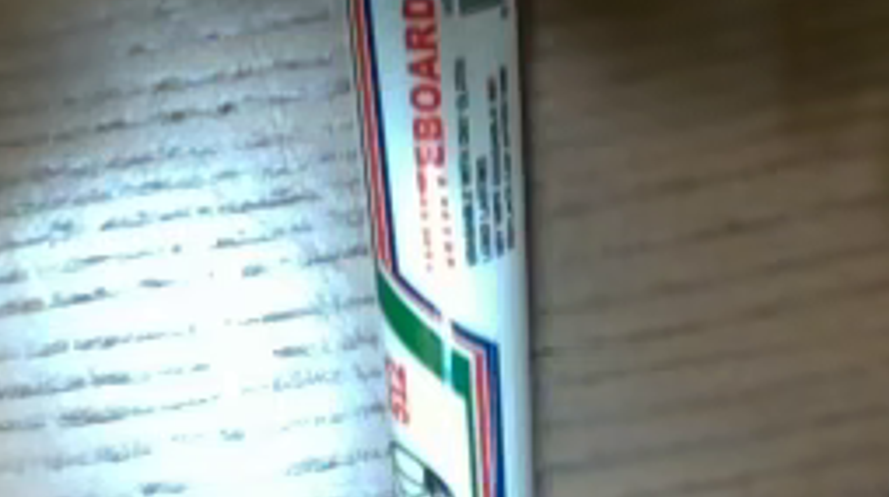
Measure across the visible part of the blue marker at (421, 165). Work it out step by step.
True size ~ 1.4 cm
Opposite edges: (365, 168), (522, 161)
Apparent size = sqrt((522 - 365)**2 + (168 - 161)**2) = 157 px
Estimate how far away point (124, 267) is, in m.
0.123
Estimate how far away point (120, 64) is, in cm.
11.4
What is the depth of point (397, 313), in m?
0.107
